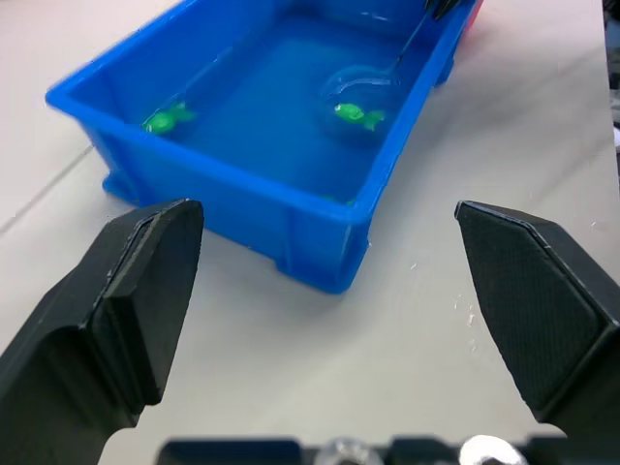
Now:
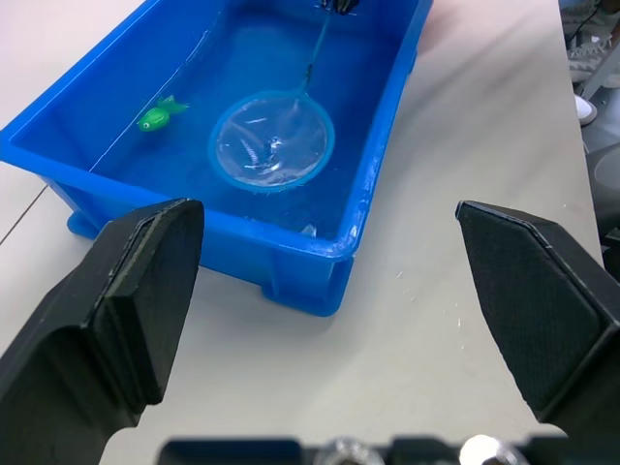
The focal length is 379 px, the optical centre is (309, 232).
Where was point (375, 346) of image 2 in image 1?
[382, 330]
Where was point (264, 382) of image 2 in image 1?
[268, 350]
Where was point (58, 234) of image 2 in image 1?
[94, 192]
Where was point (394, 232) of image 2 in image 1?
[414, 224]
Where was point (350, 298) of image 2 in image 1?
[362, 282]
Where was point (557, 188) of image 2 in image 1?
[587, 200]
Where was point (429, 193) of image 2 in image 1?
[453, 192]
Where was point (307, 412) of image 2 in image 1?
[307, 384]
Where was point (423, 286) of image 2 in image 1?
[437, 278]
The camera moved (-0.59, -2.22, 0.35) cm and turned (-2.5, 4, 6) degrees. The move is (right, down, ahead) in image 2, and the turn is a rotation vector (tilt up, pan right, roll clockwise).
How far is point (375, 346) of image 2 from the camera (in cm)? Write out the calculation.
Same point in image 1: (382, 330)
Lens distortion: small
Without the rotation = (382, 330) rotated by (2.5, -4, -6) degrees = (363, 305)
Disparity in y = 305 - 346 = -41 px
Pixels from centre = 305 - 232 = 73 px
Depth = (focal length × move down - pixels from centre × move ahead) / disparity = (379 × (-2.22) - 73 × 0.35) / (-41) = (-841.38 - 25.55) / (-41) = -866.93 / (-41) = 21.1 cm
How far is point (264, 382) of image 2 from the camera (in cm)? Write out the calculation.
Same point in image 1: (268, 350)
Lens distortion: small
Without the rotation = (268, 350) rotated by (2.5, -4, -6) degrees = (253, 338)
Disparity in y = 338 - 382 = -44 px
Pixels from centre = 338 - 232 = 106 px
Depth = (focal length × move down - pixels from centre × move ahead) / disparity = (379 × (-2.22) - 106 × 0.35) / (-44) = (-841.38 - 37.1) / (-44) = -878.48 / (-44) = 20.0 cm
